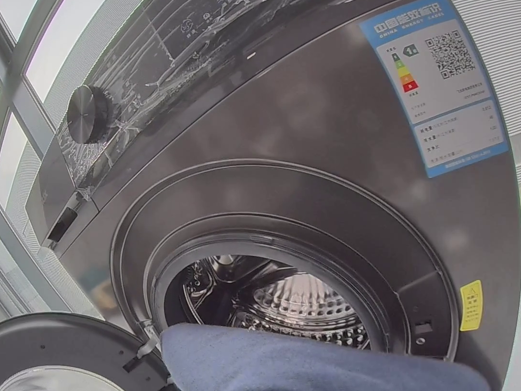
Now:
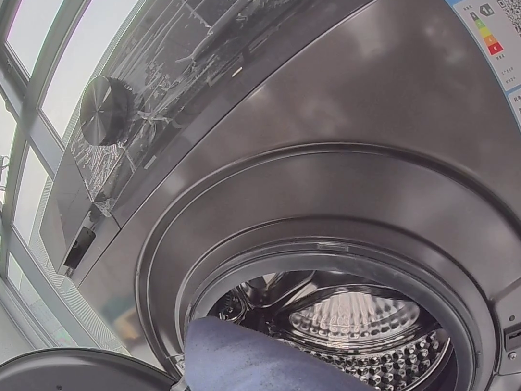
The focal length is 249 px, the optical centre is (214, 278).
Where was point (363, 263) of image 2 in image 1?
[287, 253]
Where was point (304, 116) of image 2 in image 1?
[243, 138]
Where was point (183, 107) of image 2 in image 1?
[151, 121]
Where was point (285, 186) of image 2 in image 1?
[229, 190]
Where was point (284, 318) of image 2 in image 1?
[248, 293]
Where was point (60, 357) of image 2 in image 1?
[43, 320]
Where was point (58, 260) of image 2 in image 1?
[41, 234]
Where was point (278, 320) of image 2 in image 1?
[242, 295]
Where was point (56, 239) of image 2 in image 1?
[38, 213]
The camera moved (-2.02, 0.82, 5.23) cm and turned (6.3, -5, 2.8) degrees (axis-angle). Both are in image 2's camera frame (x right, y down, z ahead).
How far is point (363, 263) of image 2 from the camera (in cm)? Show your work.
Match in image 1: (287, 253)
Lens distortion: too large to triangulate
Depth by eye ≈ 15.5 cm
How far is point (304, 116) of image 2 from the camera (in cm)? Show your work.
Match in image 1: (243, 138)
Lens distortion: too large to triangulate
Depth by eye ≈ 12.4 cm
